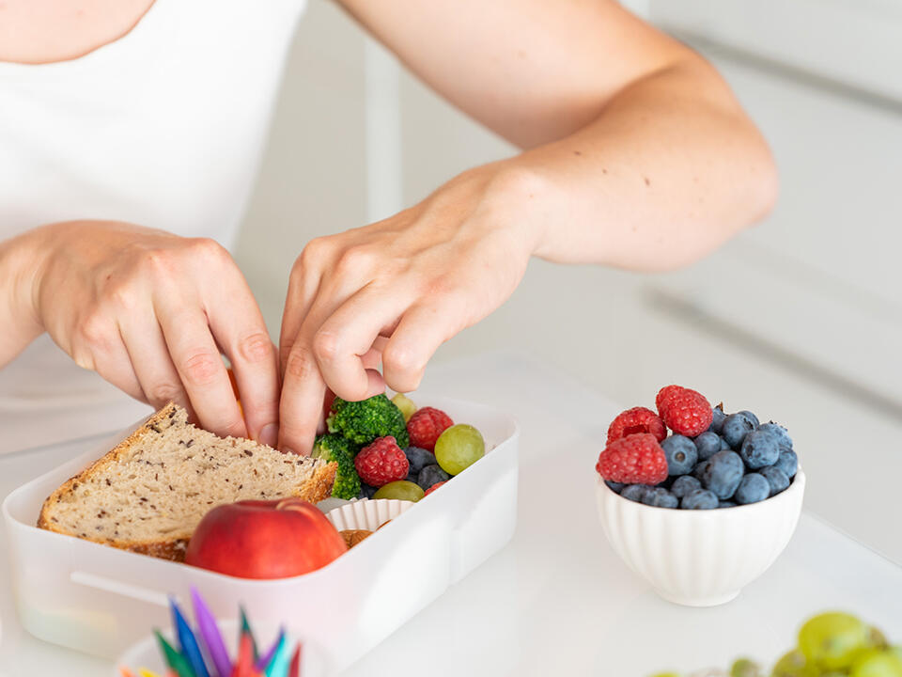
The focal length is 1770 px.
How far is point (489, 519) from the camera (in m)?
0.878
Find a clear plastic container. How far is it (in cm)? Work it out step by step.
Location: (305, 601)
Endpoints: (17, 598), (515, 526)
Size in pixels = sqrt((515 - 17)**2 + (598 - 526)**2) = 503 px
Physical size ~ 22.9 cm
Depth = focal length * physical size / size in pixels = 1770 * 22.9 / 503 = 80.6 cm
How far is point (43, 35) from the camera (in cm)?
115.9
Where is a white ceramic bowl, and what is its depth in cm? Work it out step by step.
Location: (700, 543)
Endpoints: (611, 544), (791, 535)
Size in pixels = sqrt((791 - 611)**2 + (544 - 535)**2) = 180 px
Physical size ~ 8.3 cm
Depth = focal length * physical size / size in pixels = 1770 * 8.3 / 180 = 81.6 cm
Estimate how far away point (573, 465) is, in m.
0.986
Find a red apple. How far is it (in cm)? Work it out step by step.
Location: (265, 540)
Endpoints: (188, 543), (342, 538)
Size in pixels = sqrt((342 - 188)**2 + (543 - 538)**2) = 154 px
Physical size ~ 6.7 cm
Depth = focal length * physical size / size in pixels = 1770 * 6.7 / 154 = 77.0 cm
